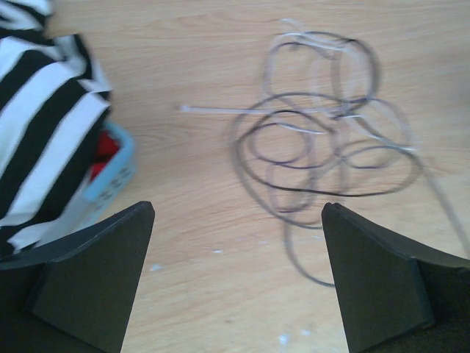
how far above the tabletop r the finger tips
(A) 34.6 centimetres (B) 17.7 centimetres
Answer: (B) 17.7 centimetres
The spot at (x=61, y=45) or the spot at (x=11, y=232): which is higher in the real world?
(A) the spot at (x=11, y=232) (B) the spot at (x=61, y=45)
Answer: (A) the spot at (x=11, y=232)
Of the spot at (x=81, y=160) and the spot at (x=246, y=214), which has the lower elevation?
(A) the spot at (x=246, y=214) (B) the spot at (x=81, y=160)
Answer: (A) the spot at (x=246, y=214)
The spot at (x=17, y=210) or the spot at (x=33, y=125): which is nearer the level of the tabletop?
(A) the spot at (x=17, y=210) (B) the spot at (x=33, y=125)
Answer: (A) the spot at (x=17, y=210)
